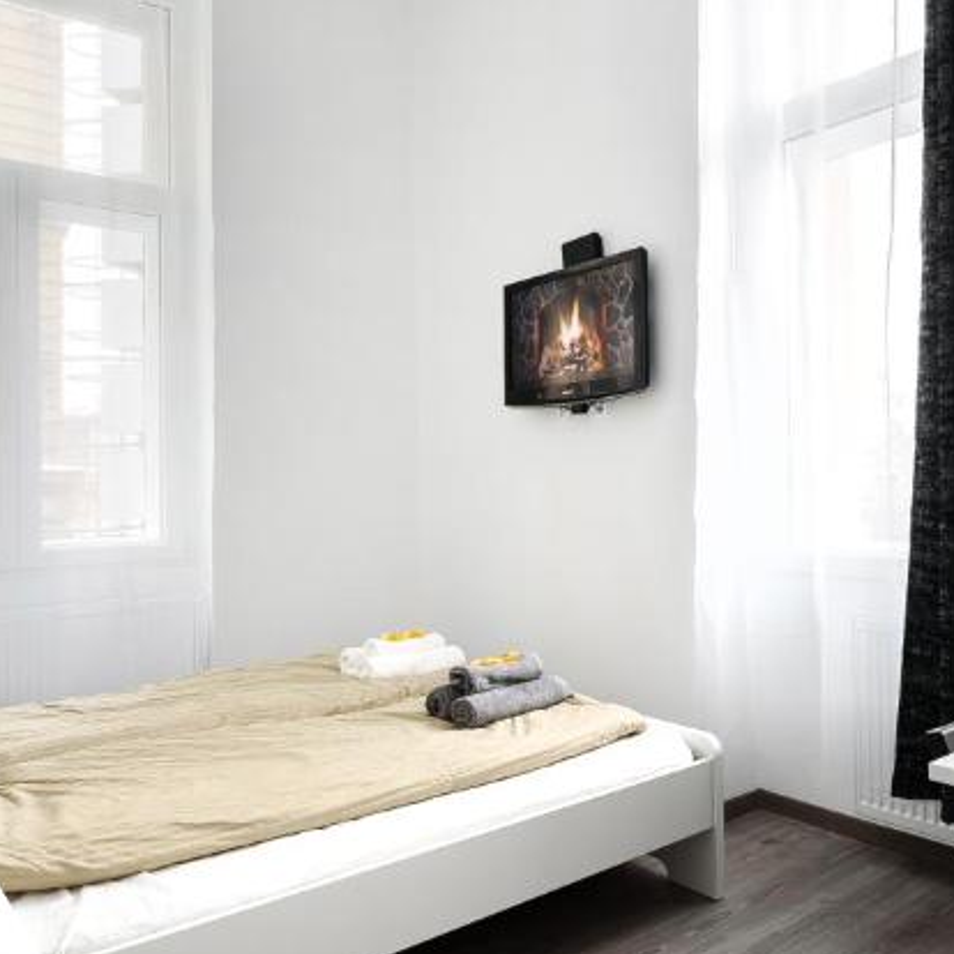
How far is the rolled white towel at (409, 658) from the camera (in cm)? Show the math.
Edges: (338, 665), (463, 653)
Actual size ≈ 39.4 cm
Apparent size = √((463 − 338)² + (665 − 653)²) = 126 px
Focal length ≈ 970 px
Distance from the camera = focal length × actual size ÷ apparent size = 970 × 39.4 ÷ 126 = 303.3 cm
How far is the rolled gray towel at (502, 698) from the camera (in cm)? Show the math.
Edges: (446, 719), (568, 686)
Actual size ≈ 33.4 cm
Apparent size = √((568 − 446)² + (719 − 686)²) = 126 px
Distance from the camera = focal length × actual size ÷ apparent size = 970 × 33.4 ÷ 126 = 257.1 cm
